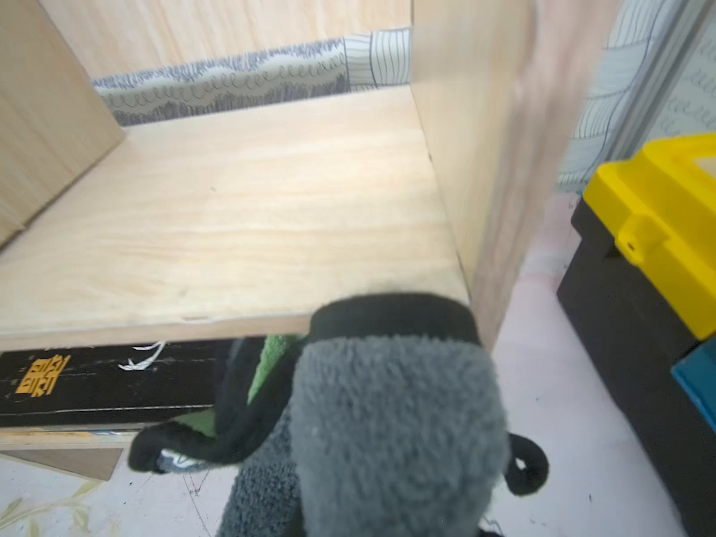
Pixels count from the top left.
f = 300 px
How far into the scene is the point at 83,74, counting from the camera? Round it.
~17 centimeters.
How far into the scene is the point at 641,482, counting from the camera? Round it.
~25 centimeters.
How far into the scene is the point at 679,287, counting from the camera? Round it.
~20 centimeters.
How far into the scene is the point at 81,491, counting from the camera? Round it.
~30 centimeters.
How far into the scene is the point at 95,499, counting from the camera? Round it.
~29 centimeters.
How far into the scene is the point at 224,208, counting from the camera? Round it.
~12 centimeters.
